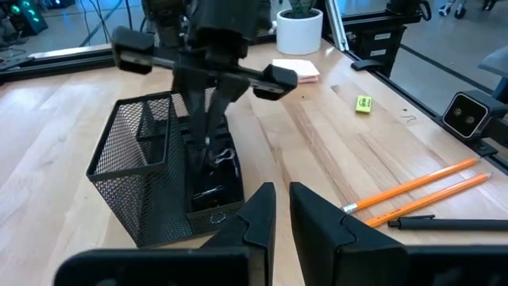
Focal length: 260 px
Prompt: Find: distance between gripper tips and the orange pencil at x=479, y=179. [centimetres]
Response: 27.9cm

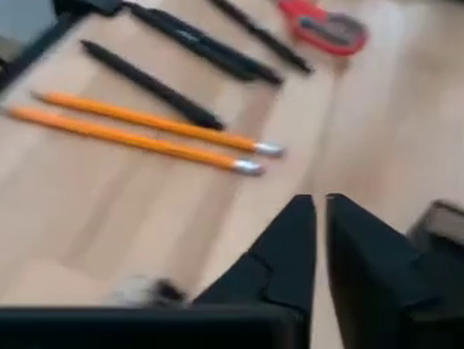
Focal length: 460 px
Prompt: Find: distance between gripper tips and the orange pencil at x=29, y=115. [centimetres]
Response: 27.4cm

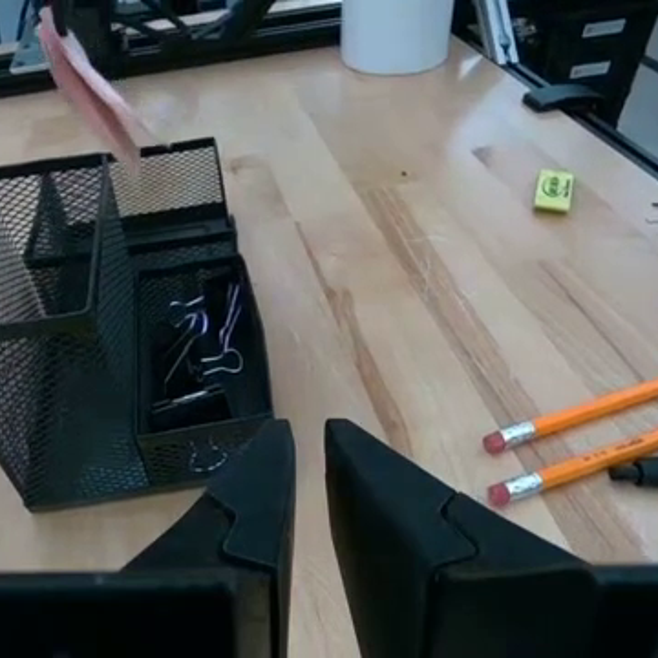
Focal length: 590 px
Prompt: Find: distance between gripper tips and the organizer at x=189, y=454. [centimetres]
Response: 13.2cm

